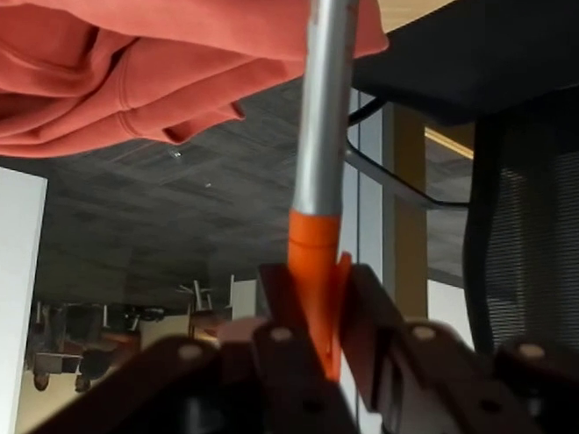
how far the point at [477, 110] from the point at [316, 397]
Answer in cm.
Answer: 121.9
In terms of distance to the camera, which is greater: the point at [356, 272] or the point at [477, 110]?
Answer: point at [477, 110]
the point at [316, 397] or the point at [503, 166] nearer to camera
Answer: point at [316, 397]
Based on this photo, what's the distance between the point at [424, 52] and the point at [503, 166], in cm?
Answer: 32.6
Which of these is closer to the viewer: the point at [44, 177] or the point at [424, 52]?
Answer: point at [424, 52]
